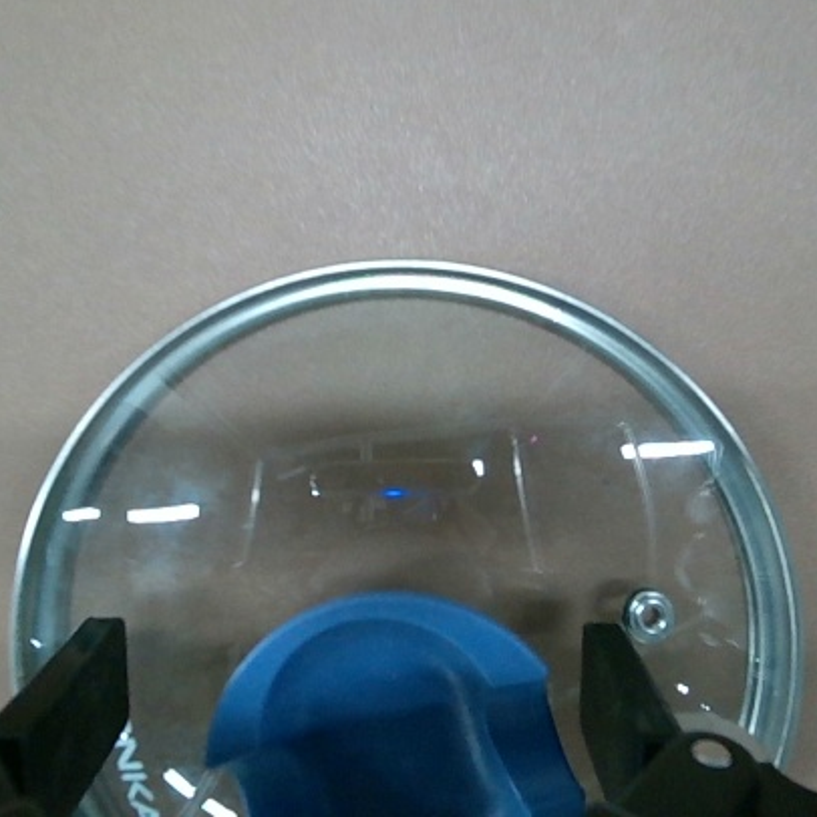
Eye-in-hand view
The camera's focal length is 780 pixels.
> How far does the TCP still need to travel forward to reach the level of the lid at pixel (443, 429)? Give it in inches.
0.5 in
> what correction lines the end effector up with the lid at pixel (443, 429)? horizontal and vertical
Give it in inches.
0.7 in right, then 1.7 in up
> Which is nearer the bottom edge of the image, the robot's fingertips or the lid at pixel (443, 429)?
the robot's fingertips
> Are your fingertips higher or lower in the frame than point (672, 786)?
higher
